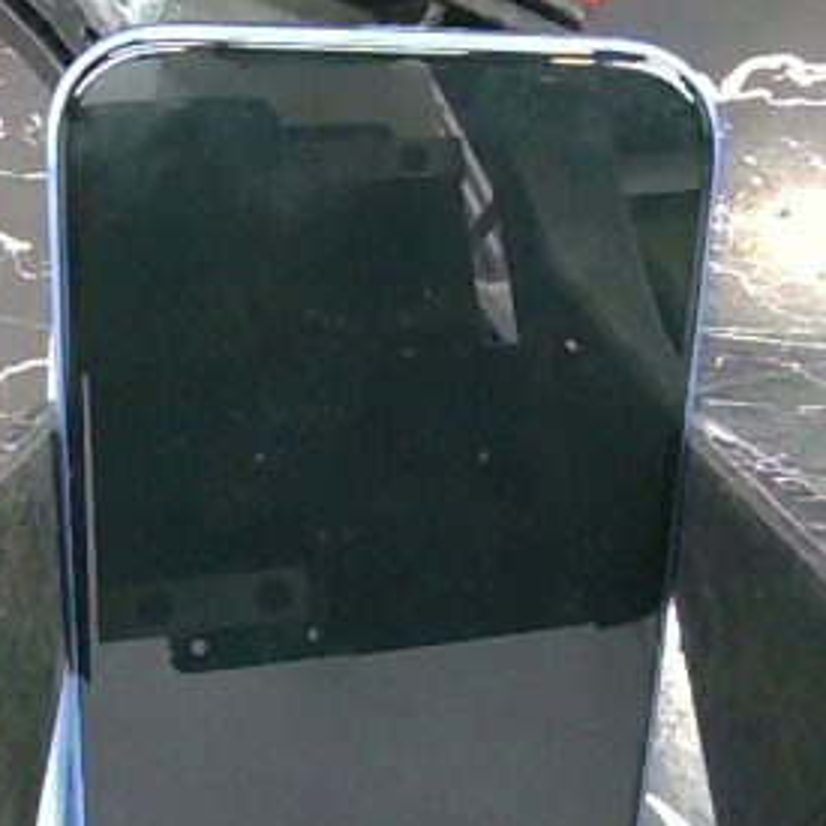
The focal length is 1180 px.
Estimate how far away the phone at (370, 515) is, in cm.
13.6
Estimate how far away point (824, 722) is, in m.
0.096
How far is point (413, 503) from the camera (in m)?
0.134
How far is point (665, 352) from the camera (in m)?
0.133
